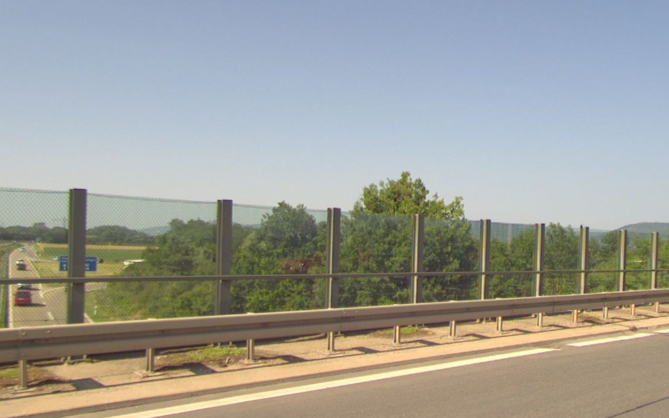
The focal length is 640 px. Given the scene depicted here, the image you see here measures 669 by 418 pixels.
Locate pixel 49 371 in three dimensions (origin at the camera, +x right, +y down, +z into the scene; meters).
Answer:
(-3.15, 1.73, 7.14)

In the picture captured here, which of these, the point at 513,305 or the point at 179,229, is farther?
the point at 513,305

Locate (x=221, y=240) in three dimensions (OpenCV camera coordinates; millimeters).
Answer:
(-1595, 446, 9189)

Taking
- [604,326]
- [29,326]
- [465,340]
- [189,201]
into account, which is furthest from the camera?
[604,326]

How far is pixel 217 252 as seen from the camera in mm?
9112

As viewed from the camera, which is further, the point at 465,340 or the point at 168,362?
the point at 465,340

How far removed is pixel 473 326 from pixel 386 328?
1930 mm

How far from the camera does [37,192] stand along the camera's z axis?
302 inches

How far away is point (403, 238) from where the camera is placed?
35.1 meters

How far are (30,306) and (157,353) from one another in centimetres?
160

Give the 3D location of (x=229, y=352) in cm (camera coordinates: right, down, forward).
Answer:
(-136, 180, 831)

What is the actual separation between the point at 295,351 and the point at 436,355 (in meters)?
2.04

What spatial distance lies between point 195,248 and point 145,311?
107 centimetres

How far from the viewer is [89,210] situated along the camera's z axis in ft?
26.5

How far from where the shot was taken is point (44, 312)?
25.2 ft

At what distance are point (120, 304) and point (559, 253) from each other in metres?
40.0

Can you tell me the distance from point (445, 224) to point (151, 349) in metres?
30.2

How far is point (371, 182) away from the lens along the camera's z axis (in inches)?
1523

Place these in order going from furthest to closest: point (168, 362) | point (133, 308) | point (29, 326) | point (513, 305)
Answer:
point (513, 305), point (133, 308), point (168, 362), point (29, 326)

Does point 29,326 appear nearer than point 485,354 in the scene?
Yes

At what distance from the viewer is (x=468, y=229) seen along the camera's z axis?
38614mm

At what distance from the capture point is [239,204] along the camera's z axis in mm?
9443

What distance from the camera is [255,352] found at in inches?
326
